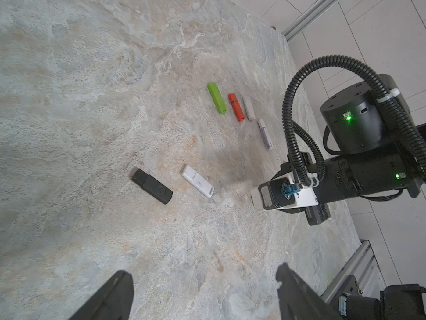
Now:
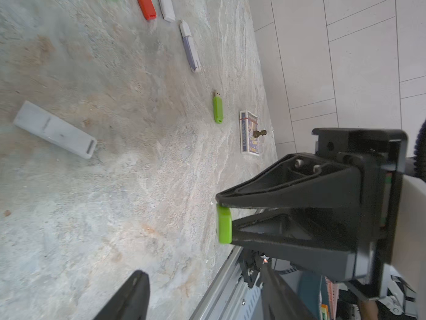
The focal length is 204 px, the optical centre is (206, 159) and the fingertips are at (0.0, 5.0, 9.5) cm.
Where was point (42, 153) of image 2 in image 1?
[189, 191]
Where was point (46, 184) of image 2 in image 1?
[190, 208]
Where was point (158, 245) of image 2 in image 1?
[246, 271]
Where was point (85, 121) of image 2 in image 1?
[208, 177]
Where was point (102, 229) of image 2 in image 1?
[213, 245]
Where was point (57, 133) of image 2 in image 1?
[197, 181]
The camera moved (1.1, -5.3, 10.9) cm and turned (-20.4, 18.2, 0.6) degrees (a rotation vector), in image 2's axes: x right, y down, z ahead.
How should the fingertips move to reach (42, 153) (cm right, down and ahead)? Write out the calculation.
Same point in image 1: (189, 191)
Lens distortion: small
Without the rotation = (189, 191) rotated by (20.4, -18.2, -0.6) degrees = (118, 117)
Disparity in x = 118 - 42 = 76 px
Pixels from centre = 118 - 206 = -88 px
Depth = (focal length × move right - pixels from centre × move ahead) / disparity = (204 × 1.1 - (-88) × 10.9) / 76 = (224.4 - (-959.2)) / 76 = 1183.6 / 76 = 15.6 cm
Right of the camera = (x - centre x) × depth / focal length = (42 - 206) × 15.6 / 204 = -12.5 cm
Down from the camera = (y - centre y) × depth / focal length = (153 - 159) × 15.6 / 204 = -0.5 cm
Offset = (right, down, depth) - fingertips = (-12.5, -0.5, 15.6) - (0.0, 5.0, 9.5) = (-12.5, -5.5, 6.1) cm
Would the fingertips close on that exact spot? no
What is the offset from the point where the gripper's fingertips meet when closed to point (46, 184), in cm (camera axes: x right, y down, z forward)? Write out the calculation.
Same point in image 1: (190, 208)
Lens distortion: small
Without the rotation = (190, 208) rotated by (20.4, -18.2, -0.6) degrees = (121, 135)
Disparity in x = 121 - 46 = 75 px
Pixels from centre = 121 - 206 = -85 px
Depth = (focal length × move right - pixels from centre × move ahead) / disparity = (204 × 1.1 - (-85) × 10.9) / 75 = (224.4 - (-926.5)) / 75 = 1150.9 / 75 = 15.3 cm
Right of the camera ≈ -11.9 cm
Down from the camera ≈ 1.7 cm
Offset = (right, down, depth) - fingertips = (-11.9, 1.7, 15.3) - (0.0, 5.0, 9.5) = (-11.9, -3.3, 5.8) cm
Would the fingertips close on that exact spot? no
